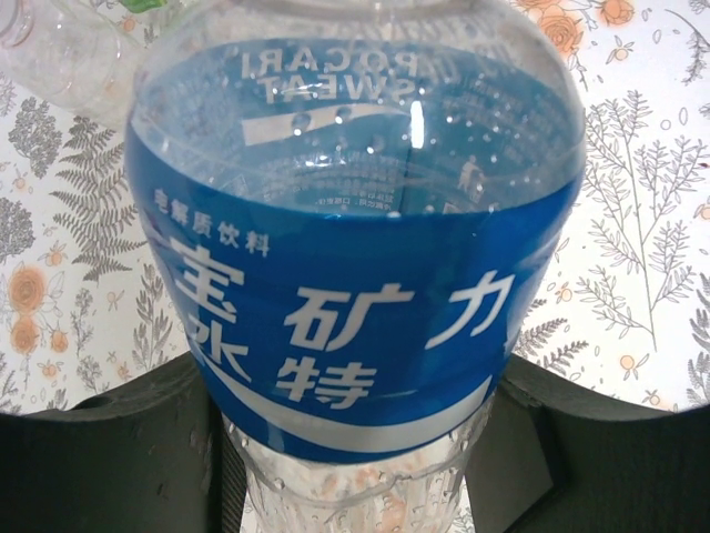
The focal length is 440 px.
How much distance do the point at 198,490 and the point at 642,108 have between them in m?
0.333

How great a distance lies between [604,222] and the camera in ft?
0.940

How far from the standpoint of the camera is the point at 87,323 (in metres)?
0.372

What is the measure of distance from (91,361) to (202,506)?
13.39 inches

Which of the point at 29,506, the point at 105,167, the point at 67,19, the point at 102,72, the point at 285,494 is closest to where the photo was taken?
the point at 29,506

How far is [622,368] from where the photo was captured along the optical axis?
0.921 feet

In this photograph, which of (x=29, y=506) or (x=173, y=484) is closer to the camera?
(x=29, y=506)

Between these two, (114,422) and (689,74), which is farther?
(689,74)

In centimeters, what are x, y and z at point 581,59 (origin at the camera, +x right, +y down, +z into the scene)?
(15.7, -14.2, 29.3)

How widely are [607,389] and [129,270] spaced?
37.3cm

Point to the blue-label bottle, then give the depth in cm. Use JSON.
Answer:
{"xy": [355, 279], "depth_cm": 4.5}

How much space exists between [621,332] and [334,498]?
28.0 centimetres

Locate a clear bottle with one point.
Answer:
(44, 50)

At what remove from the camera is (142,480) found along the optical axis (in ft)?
0.218

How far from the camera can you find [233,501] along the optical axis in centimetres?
11.1

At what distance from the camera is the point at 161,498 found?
0.073 metres

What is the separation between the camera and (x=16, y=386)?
386 millimetres

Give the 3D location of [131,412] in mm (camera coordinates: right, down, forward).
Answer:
(-35, 23, 68)

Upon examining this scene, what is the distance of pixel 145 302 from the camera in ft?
1.181
